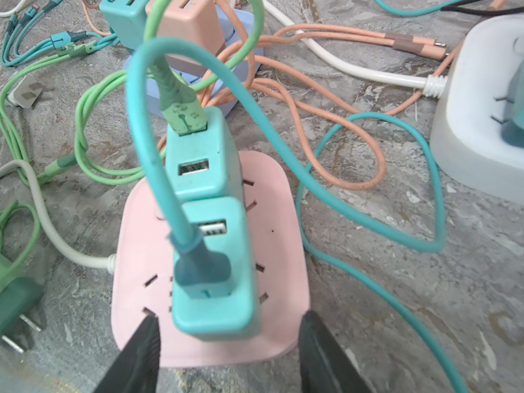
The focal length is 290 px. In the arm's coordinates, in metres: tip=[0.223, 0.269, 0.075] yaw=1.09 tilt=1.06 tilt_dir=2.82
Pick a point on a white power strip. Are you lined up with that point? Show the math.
White power strip: pixel (497, 52)
Where the gripper would land if lowered vertically: (218, 329)
Offset right in the image ≈ 0.146 m
Offset up in the image ≈ 0.121 m
Image right, in the arm's axes = (cos(yaw), sin(yaw)) = (cos(1.09), sin(1.09)) = (0.462, 0.887)
Image up, in the arm's axes = (-sin(yaw), cos(yaw)) = (-0.887, 0.462)
Move = offset right · image right + offset up · image up = 0.146 · (0.462, 0.887) + 0.121 · (-0.887, 0.462) = (-0.040, 0.185) m
Goal = tip + move = (0.223, 0.269) + (-0.040, 0.185) = (0.183, 0.454) m
Distance to move = √((-0.040)² + 0.185²) = 0.189 m
Lined up (within 0.02 m)? 0.189 ≥ 0.02, so no
